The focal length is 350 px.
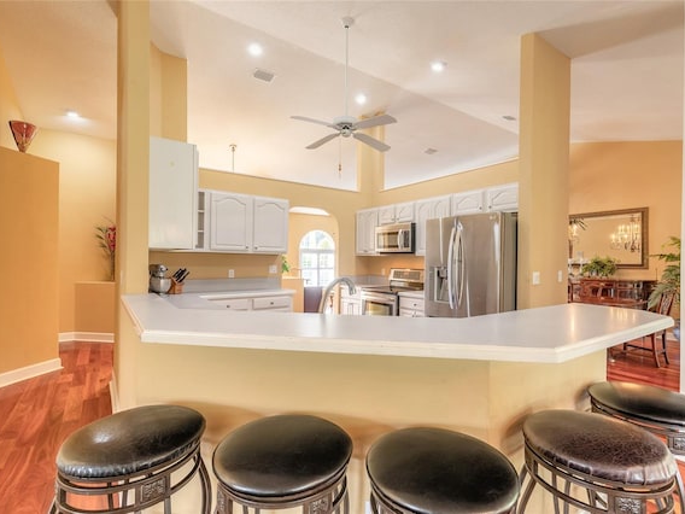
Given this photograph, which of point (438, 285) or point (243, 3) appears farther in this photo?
point (438, 285)

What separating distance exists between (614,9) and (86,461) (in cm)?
388

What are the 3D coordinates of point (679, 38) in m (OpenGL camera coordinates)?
(2.62, 1.70, -2.64)

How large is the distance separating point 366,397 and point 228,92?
456 cm

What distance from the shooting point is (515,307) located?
3.07 metres

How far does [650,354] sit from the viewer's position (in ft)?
14.7

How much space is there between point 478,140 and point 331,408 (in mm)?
6079

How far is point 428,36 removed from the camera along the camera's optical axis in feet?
9.67

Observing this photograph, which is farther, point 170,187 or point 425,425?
point 170,187

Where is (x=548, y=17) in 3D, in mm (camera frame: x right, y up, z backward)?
(1577, 1831, -2630)

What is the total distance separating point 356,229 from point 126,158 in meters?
3.88

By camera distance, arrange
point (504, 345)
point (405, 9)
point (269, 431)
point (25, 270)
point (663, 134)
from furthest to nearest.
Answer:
1. point (663, 134)
2. point (25, 270)
3. point (405, 9)
4. point (269, 431)
5. point (504, 345)

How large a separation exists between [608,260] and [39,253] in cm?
816

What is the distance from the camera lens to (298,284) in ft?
23.6

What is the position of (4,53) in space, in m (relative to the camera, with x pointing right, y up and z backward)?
(-3.47, 2.09, -3.70)

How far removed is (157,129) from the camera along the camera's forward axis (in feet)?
11.9

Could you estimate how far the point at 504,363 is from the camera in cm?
133

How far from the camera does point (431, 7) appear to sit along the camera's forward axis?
2594mm

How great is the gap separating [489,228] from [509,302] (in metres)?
0.68

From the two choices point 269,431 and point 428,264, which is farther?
point 428,264

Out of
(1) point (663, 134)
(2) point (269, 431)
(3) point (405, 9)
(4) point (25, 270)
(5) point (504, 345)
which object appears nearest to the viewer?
(5) point (504, 345)

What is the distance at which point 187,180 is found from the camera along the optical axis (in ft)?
10.0

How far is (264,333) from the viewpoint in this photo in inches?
46.1
